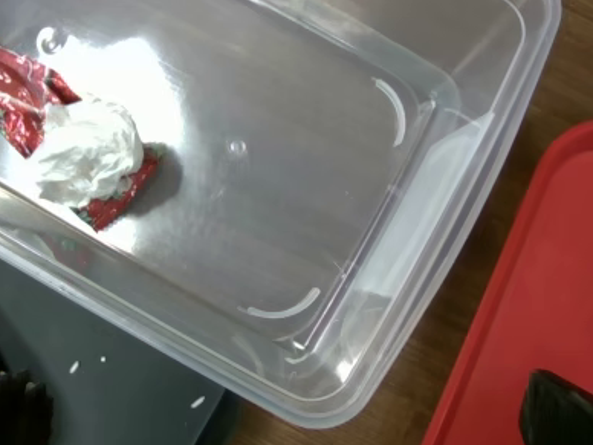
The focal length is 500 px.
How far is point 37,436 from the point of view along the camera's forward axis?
0.09 m

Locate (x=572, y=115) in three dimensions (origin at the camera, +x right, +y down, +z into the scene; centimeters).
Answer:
(16.1, -6.2, 29.1)

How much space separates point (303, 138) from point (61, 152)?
4.84 inches

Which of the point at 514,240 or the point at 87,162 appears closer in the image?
the point at 87,162

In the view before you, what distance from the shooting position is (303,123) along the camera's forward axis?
275 millimetres

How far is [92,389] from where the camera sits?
250mm

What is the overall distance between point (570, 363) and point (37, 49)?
0.34 metres

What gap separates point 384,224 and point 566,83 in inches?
5.64

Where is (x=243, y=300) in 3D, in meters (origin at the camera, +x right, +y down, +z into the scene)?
(-0.028, 0.041, 0.258)

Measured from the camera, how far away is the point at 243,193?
268 millimetres

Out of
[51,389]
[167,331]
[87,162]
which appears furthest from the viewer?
[51,389]

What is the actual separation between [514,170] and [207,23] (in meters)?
0.19

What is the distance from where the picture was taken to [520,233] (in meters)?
0.26

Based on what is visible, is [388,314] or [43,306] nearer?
[388,314]

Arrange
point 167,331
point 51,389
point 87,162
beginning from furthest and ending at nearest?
1. point 51,389
2. point 87,162
3. point 167,331

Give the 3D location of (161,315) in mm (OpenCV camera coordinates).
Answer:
(-67, 46, 245)

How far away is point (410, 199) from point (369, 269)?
1.58 inches

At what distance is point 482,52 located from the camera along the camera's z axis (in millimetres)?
223

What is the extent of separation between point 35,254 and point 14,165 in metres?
0.13

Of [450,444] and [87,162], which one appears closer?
[87,162]

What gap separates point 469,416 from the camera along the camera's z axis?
0.26 m

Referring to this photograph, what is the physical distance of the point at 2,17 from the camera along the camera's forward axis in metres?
0.28

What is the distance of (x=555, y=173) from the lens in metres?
0.28
